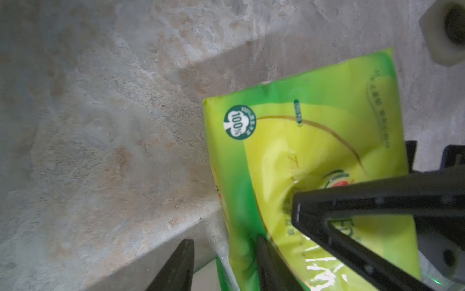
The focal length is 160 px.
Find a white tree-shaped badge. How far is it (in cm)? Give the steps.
Pixel: (239, 121)
Edge pixels: (224, 118), (255, 126)
Span in pixels = √((255 − 224)² + (126 − 118)²) = 32 px
Real span ≈ 1.8 cm
Depth = focal length × real span ÷ span in pixels = 160 × 1.8 ÷ 32 = 9.0 cm
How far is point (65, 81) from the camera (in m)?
0.107
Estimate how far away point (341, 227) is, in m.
0.093
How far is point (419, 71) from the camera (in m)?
0.173
